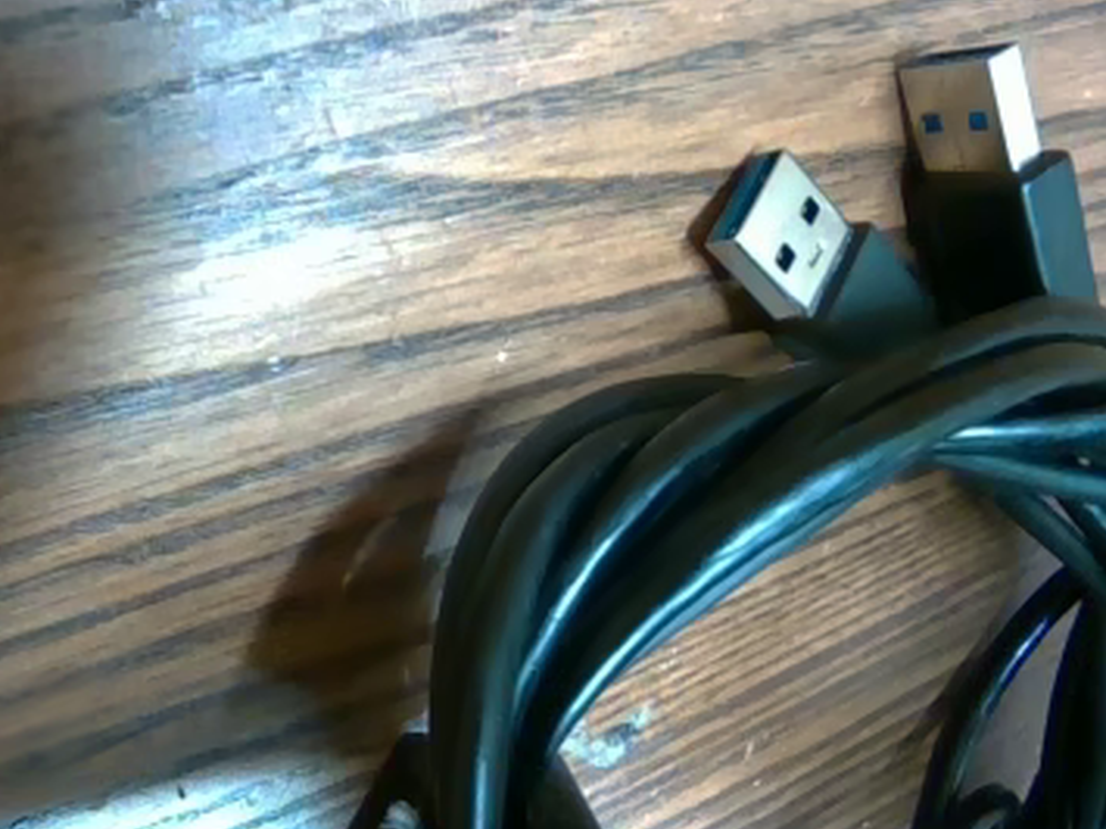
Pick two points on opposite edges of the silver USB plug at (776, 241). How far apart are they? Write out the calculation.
Actual span ≈ 1.3 cm
Opposite edges: (736, 279), (825, 196)
Span in the image = √((825 - 736)² + (279 - 196)²) = 122 px
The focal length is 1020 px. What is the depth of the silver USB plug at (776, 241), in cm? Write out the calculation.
Distance = focal length × actual span / span in the image = 1020 × 1.3 / 122 = 10.9 cm
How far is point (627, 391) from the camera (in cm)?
10.1
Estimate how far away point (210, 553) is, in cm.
8.8
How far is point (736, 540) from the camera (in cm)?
8.7
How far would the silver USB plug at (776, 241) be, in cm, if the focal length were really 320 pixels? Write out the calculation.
Distance = focal length × actual span / span in the image = 320 × 1.3 / 122 = 3.4 cm
